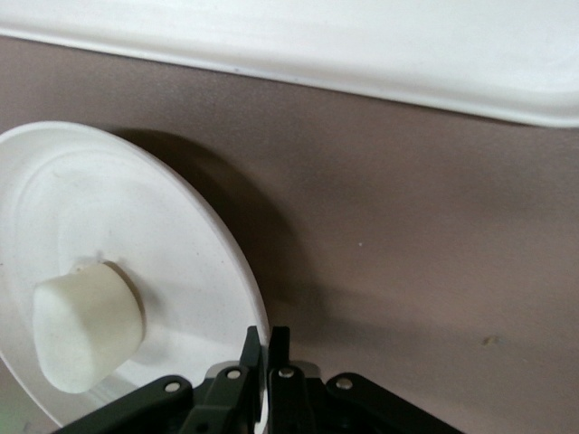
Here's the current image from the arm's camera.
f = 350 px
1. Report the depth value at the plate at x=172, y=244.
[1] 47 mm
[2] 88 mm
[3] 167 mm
[3] 167 mm
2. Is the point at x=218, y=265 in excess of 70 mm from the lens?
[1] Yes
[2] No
[1] Yes
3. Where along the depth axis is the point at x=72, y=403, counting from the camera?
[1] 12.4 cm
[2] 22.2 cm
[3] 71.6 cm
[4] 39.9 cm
[2] 22.2 cm
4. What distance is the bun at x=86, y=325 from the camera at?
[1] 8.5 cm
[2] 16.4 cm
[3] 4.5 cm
[2] 16.4 cm
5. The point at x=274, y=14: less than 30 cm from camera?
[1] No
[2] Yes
[2] Yes
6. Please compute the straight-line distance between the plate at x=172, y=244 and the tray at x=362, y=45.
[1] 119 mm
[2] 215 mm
[1] 119 mm
